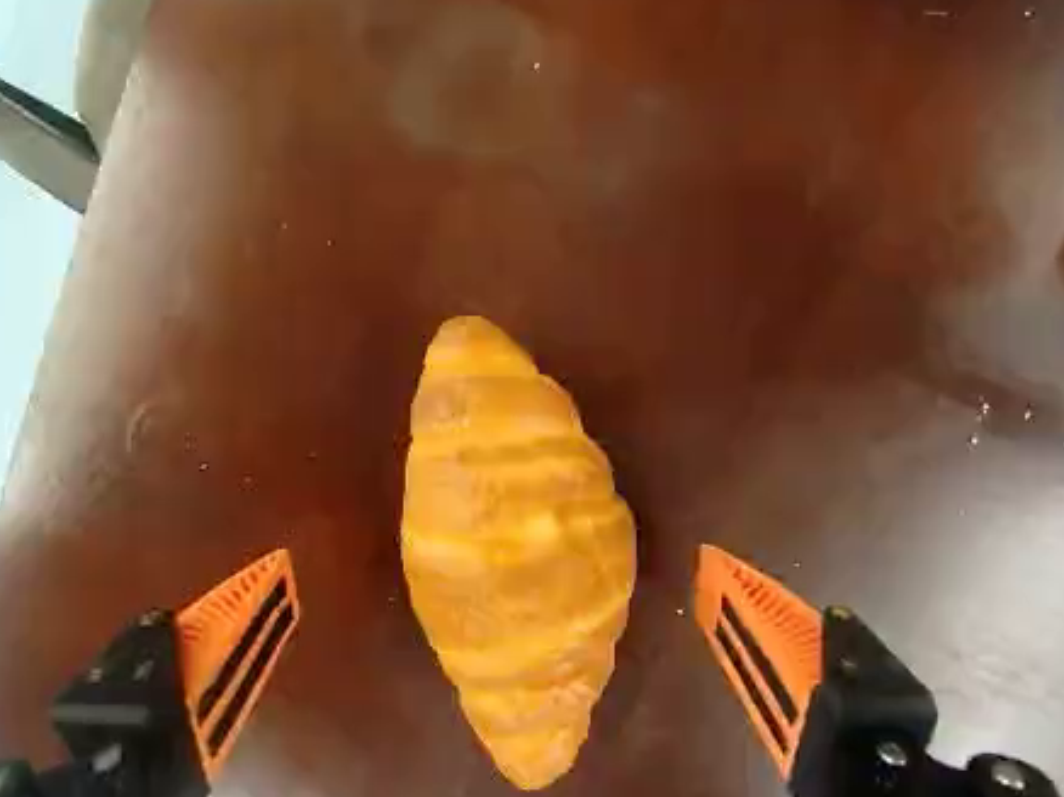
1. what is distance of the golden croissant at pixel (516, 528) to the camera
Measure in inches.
6.0
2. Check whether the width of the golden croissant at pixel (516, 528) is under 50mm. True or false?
false
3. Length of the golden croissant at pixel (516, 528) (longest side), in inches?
4.5
